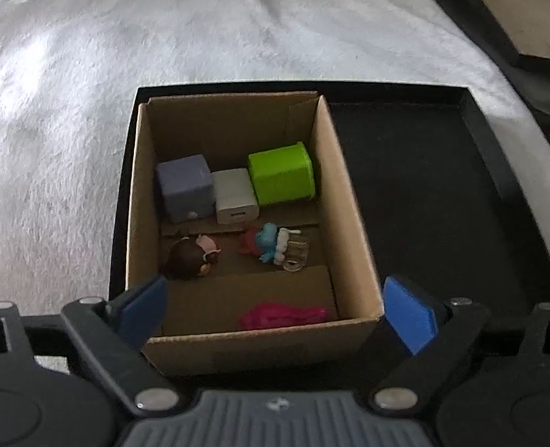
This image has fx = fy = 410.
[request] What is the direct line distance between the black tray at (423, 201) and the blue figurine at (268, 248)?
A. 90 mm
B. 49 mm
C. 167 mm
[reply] C
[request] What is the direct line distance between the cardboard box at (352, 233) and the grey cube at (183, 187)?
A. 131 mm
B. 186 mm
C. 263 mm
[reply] A
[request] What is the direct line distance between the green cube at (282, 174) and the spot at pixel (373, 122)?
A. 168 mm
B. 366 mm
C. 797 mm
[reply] A
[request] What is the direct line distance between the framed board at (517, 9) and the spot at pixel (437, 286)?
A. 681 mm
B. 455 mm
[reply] A
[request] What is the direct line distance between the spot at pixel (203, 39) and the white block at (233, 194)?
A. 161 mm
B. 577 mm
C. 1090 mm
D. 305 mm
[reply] D
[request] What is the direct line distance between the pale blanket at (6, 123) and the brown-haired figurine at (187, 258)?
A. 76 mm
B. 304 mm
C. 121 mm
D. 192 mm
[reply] B
